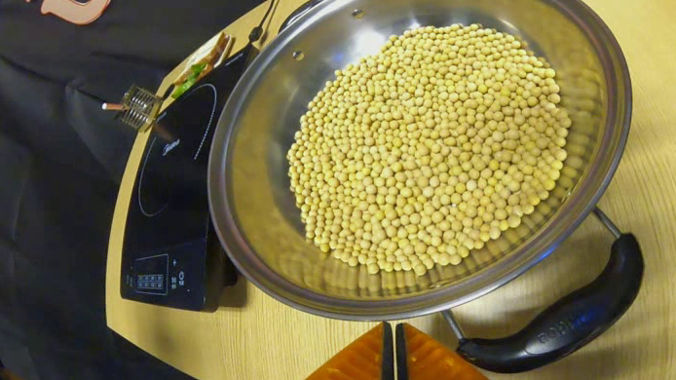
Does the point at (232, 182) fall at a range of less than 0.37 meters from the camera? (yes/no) Yes
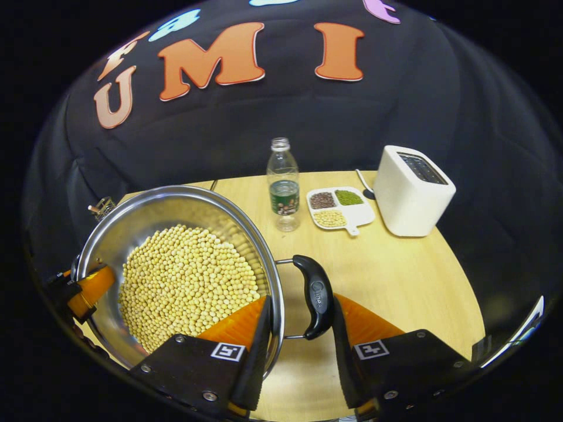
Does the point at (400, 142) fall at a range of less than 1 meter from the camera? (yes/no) Yes
